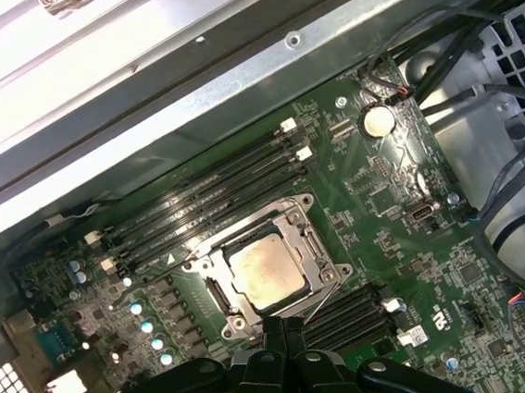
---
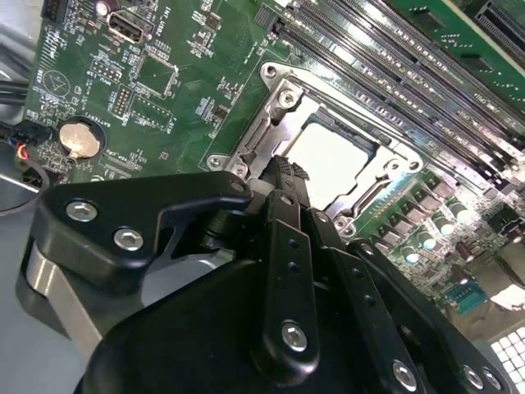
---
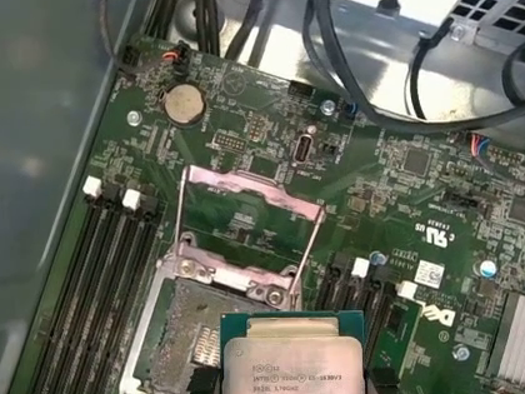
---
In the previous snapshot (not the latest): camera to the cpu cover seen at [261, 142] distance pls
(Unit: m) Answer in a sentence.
It's roughly 0.16 metres from the lens.

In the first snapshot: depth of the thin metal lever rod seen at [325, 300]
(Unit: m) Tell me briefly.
0.26 metres or so.

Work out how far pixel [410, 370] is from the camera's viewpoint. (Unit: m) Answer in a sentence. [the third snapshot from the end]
It's about 0.11 metres away.

